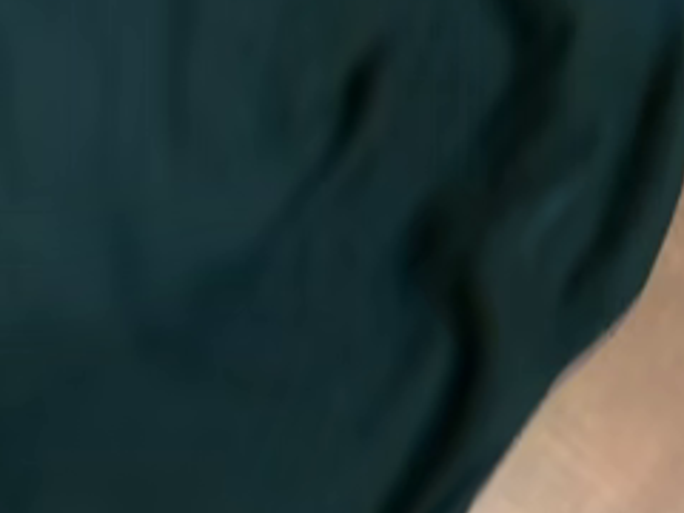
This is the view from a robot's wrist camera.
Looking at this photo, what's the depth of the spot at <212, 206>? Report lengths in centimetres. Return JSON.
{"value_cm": 20.3}
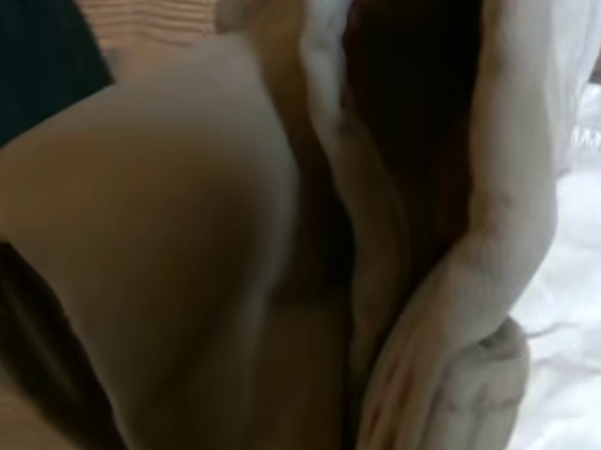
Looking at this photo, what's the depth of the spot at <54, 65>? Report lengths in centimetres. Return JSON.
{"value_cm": 30.4}
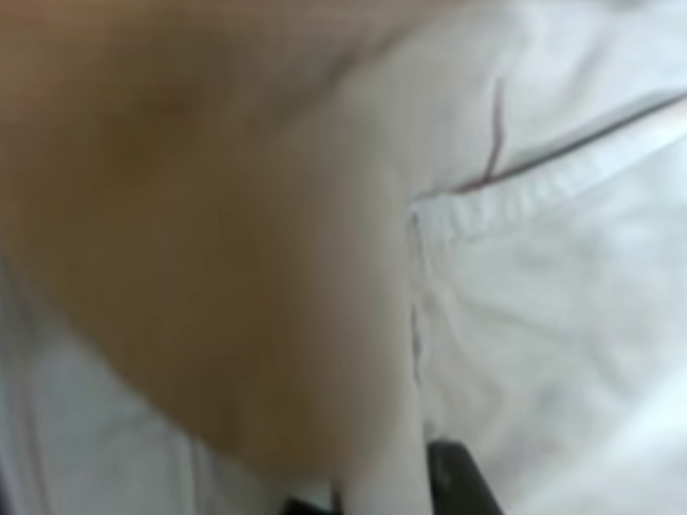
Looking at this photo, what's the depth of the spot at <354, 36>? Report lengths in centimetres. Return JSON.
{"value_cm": 19.9}
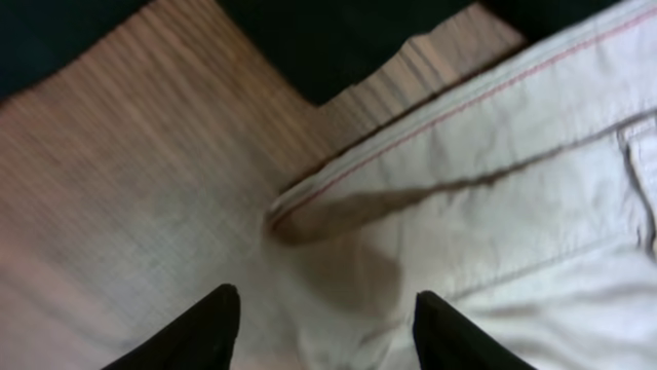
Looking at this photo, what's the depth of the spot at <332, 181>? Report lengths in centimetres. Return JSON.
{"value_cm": 12.7}
